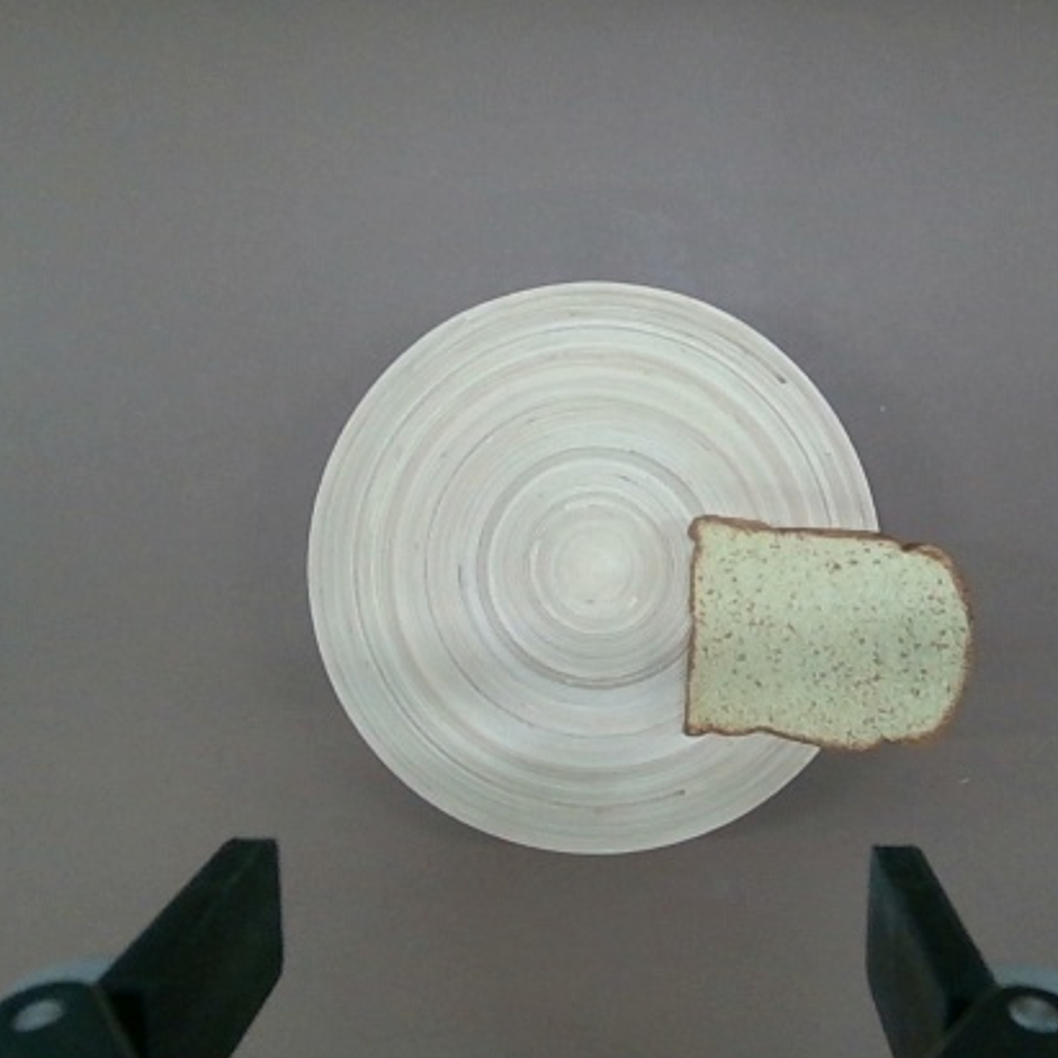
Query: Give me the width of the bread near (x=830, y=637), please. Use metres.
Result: ~0.137 m
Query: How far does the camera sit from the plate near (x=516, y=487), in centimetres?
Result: ~54.3 cm
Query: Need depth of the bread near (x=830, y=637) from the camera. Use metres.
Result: ~0.501 m
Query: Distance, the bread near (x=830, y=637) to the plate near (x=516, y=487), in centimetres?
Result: ~18.4 cm
